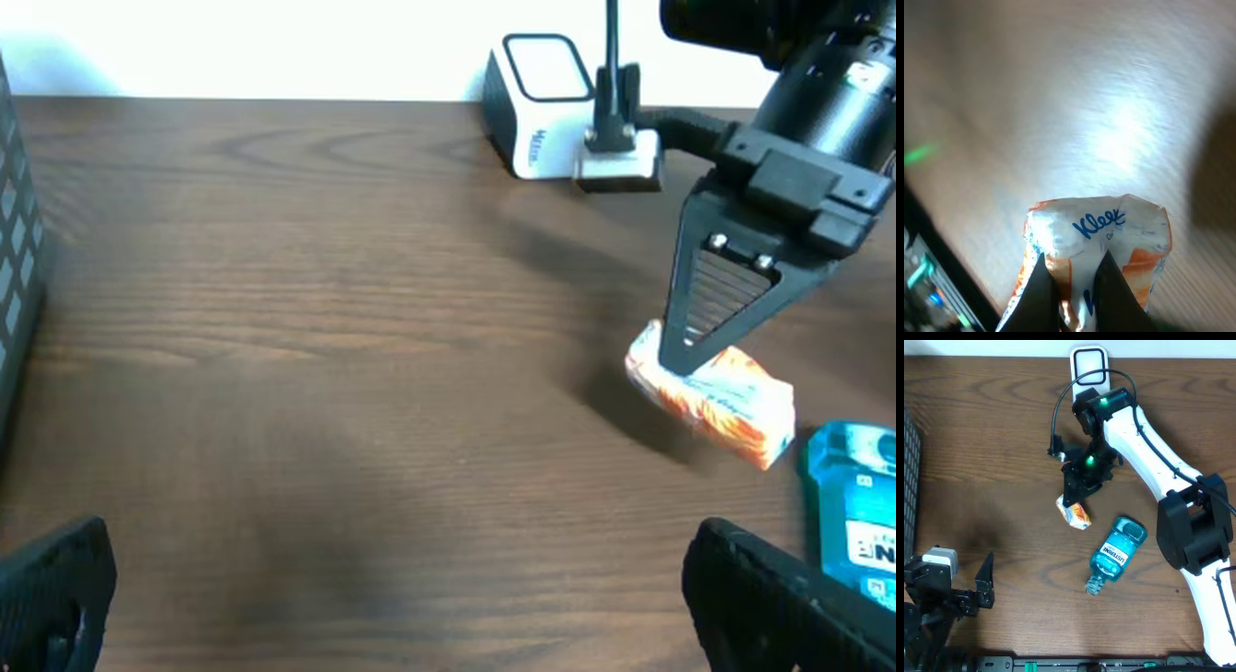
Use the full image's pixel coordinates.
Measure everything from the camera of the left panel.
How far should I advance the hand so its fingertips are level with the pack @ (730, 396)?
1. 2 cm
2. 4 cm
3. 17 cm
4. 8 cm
3
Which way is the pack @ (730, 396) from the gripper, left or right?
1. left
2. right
2
